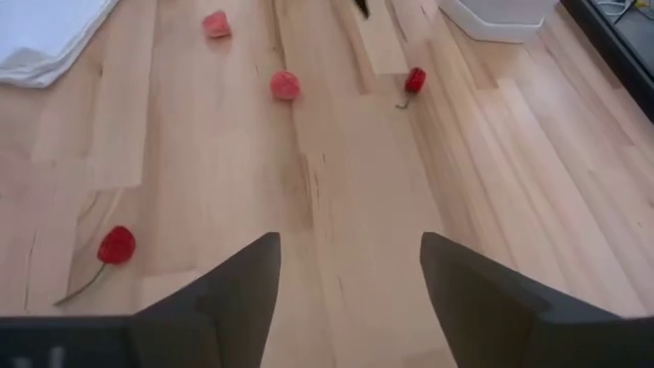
If I'm looking through this camera, how far away is the stem at (64, 301) in millimetres? 237
how far left-right is the stem at (64, 301) relative to the hand
In millimetres, please. 198 to the left
